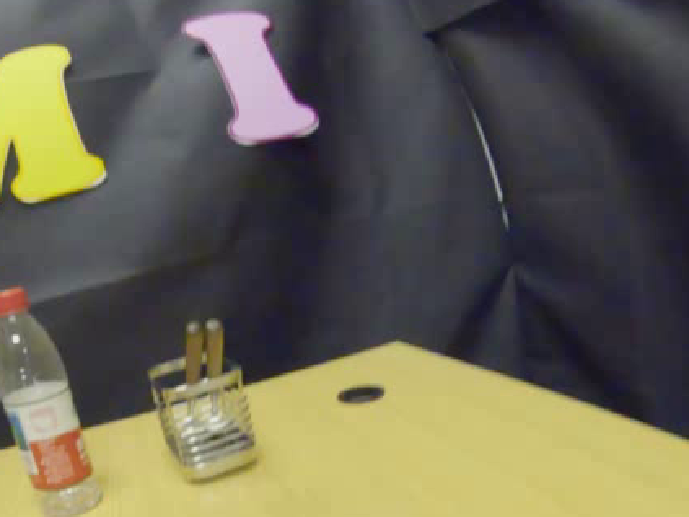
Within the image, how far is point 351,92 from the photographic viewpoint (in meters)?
0.96

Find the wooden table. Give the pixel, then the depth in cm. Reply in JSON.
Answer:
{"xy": [331, 504], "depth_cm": 35.8}

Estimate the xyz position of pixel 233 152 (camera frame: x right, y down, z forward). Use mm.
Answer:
(-172, -206, 855)

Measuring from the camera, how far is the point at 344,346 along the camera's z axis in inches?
36.36

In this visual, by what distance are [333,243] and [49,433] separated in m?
0.64

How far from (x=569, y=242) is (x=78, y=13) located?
96.4cm

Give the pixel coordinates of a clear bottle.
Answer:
(43, 415)

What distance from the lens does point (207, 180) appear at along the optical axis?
2.726 ft

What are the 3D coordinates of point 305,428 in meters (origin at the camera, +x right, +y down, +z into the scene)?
(-0.036, 0.201, 0.525)

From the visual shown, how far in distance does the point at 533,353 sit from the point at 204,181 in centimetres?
73.2

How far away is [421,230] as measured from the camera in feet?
3.23

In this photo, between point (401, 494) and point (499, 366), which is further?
point (499, 366)

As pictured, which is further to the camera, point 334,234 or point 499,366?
point 499,366

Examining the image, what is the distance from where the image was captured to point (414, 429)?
47.7 centimetres

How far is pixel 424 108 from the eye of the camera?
3.280 ft

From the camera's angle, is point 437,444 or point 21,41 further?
point 21,41

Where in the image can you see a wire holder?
[204,423]

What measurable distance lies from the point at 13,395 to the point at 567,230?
903 mm

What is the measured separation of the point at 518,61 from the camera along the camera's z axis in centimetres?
87.2

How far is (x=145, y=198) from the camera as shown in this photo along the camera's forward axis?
78.2 centimetres
